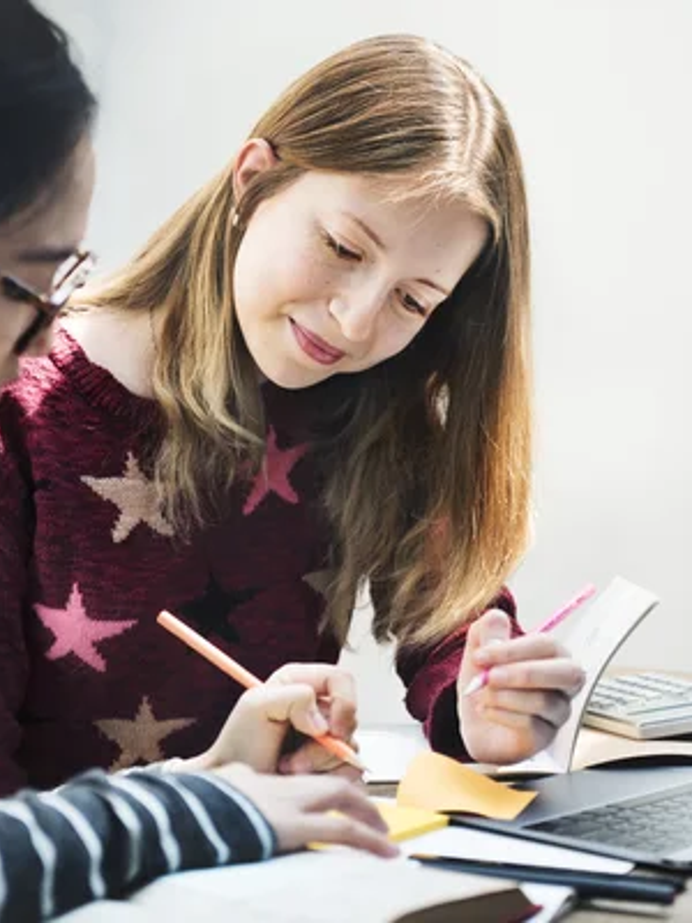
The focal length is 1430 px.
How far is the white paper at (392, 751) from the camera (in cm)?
108.3
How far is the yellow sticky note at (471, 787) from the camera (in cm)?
87.8
